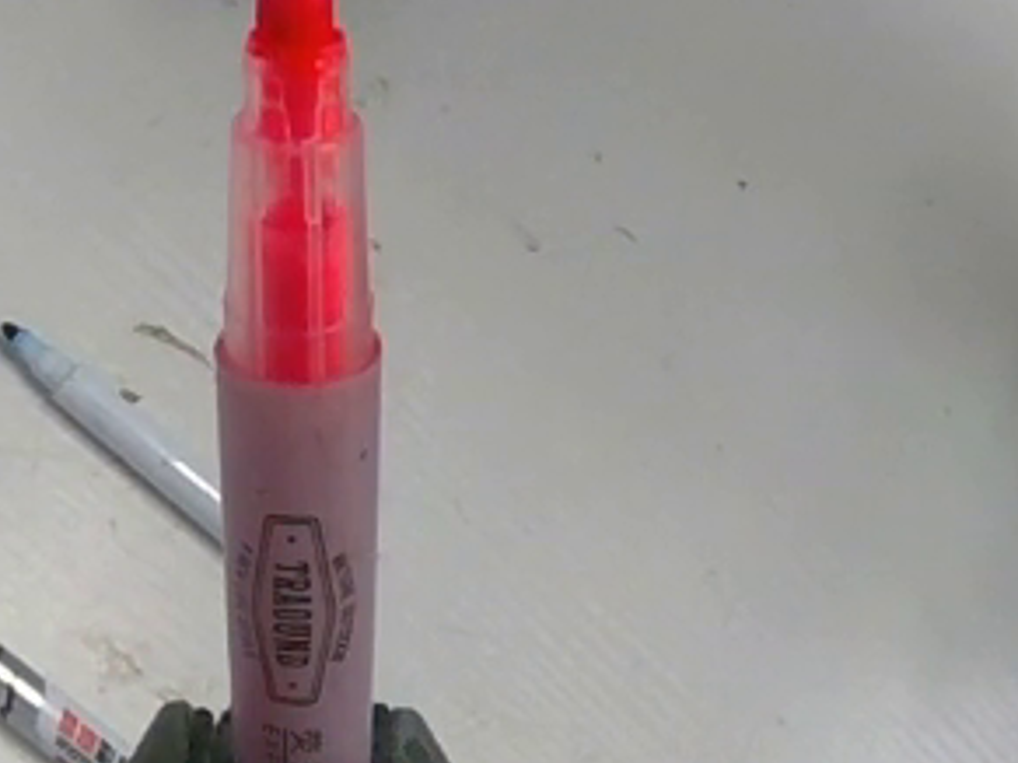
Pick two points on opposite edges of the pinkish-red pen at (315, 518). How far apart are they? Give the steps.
Physical size ≈ 1.0 cm
Opposite edges: (225, 518), (376, 518)
Size in pixels = 376 - 225 = 151 px
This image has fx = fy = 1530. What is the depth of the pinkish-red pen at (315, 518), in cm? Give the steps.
Depth = focal length · physical size / size in pixels = 1530 · 1.0 / 151 = 10.1 cm
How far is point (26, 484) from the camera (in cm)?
28.5
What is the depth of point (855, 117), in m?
0.425
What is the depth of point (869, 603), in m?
0.376
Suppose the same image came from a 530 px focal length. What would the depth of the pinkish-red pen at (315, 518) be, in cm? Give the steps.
Depth = focal length · physical size / size in pixels = 530 · 1.0 / 151 = 3.5 cm
